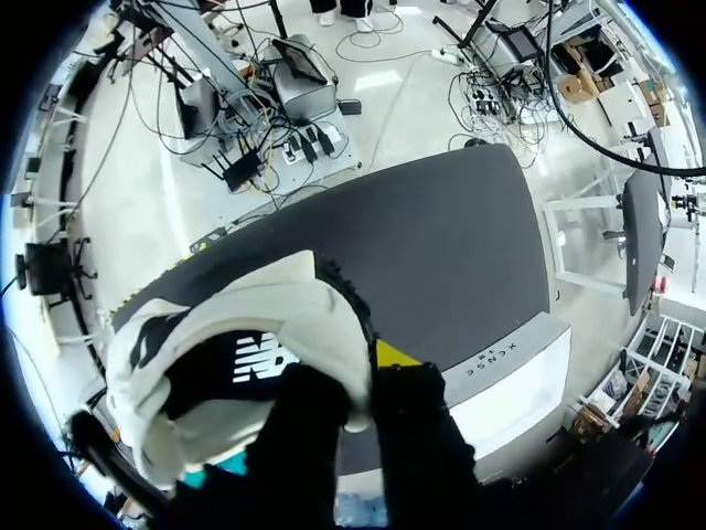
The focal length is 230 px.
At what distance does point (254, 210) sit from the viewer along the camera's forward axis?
1.005 meters

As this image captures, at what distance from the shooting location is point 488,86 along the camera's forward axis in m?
1.007

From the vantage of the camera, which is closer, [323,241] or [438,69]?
[323,241]

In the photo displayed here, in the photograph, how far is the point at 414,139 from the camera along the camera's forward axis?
108.7 centimetres

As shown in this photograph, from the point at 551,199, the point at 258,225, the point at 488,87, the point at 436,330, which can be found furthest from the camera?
the point at 551,199

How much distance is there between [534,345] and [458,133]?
3.879 ft

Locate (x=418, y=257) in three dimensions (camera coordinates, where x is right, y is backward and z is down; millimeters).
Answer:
(104, -390, -4)

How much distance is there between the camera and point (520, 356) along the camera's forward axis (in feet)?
1.113

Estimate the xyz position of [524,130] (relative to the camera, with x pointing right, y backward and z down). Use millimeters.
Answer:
(1139, -1100, -882)

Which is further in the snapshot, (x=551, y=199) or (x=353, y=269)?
(x=551, y=199)

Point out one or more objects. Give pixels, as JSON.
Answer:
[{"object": "white shoebox", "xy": [507, 387]}]

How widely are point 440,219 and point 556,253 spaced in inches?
58.39

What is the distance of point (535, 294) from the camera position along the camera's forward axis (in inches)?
16.10

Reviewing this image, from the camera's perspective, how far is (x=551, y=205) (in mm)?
1076

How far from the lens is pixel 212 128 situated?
73.3 centimetres

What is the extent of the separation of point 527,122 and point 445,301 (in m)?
1.508

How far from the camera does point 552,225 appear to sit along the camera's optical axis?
115.0 centimetres

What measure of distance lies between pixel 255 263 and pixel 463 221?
1.243 feet
